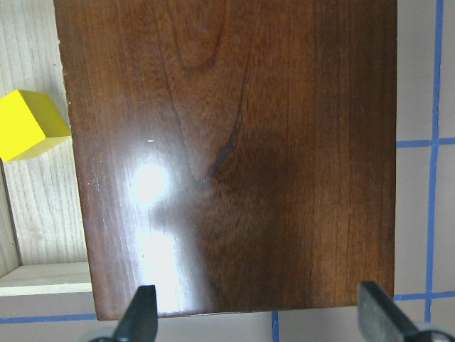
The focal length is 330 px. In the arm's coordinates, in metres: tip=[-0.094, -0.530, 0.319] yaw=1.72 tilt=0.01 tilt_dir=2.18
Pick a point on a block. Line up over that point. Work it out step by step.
Block: pixel (28, 124)
Spot straight below the gripper: (244, 226)
Error right in the image ≈ -0.194 m
Error up in the image ≈ 0.091 m
Image right, in the arm's axes = (cos(yaw), sin(yaw)) = (cos(1.72), sin(1.72)) = (-0.149, 0.989)
Image up, in the arm's axes = (-sin(yaw), cos(yaw)) = (-0.989, -0.149)
Move = error right × image right + error up × image up = -0.194 × (-0.149, 0.989) + 0.091 × (-0.989, -0.149) = (-0.061, -0.205) m
Goal = tip + move = (-0.094, -0.530) + (-0.061, -0.205) = (-0.155, -0.735) m
Distance to move = √((-0.061)² + (-0.205)²) = 0.214 m
Lined up before moving (within 0.02 m)? 0.214 ≥ 0.02, so no
